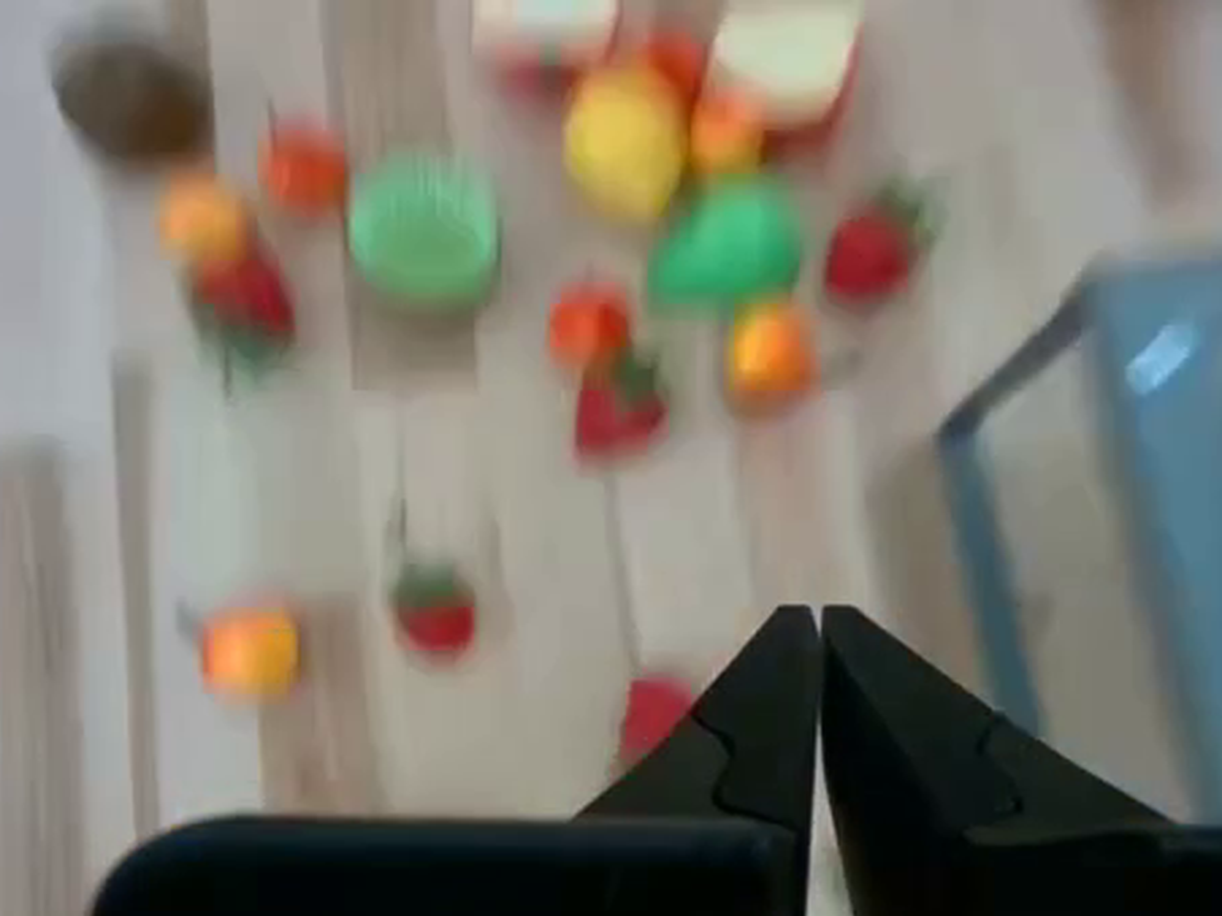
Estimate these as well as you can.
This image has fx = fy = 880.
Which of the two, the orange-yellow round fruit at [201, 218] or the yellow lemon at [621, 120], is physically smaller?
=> the orange-yellow round fruit
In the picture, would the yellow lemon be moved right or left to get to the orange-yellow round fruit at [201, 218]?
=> left
